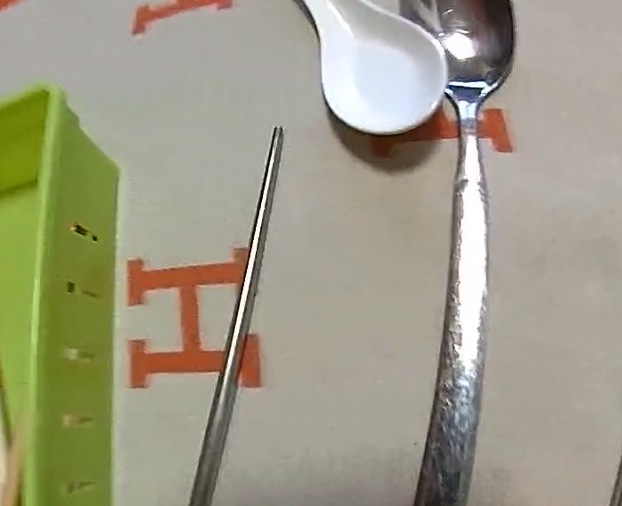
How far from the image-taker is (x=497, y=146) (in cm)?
16.7

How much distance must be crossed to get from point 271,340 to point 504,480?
0.264 feet

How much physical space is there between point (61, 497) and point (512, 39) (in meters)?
0.205

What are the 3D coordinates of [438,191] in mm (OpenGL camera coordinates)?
(40, 20, -167)

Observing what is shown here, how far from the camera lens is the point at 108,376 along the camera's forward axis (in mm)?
169

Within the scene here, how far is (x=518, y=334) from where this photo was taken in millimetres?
149

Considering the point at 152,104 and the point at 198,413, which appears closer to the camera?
the point at 198,413

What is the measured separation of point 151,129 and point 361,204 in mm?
85

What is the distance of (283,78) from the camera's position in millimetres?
192

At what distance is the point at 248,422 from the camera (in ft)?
0.515

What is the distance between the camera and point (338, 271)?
0.166 m

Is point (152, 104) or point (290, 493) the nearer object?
point (290, 493)

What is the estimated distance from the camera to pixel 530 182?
0.161m

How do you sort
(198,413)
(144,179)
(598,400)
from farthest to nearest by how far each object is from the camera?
(144,179) → (198,413) → (598,400)

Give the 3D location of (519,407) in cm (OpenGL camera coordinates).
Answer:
(6.0, -3.9, -14.2)

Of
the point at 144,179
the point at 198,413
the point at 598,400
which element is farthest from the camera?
the point at 144,179

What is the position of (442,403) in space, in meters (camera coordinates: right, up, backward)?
(0.038, -0.040, -0.147)

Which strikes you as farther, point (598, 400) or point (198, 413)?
point (198, 413)

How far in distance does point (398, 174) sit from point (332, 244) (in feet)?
0.102

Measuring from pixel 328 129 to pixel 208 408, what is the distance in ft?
0.325

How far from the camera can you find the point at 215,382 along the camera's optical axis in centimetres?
16.3

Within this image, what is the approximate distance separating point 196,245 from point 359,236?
5.4 cm

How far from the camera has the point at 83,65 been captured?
0.720ft
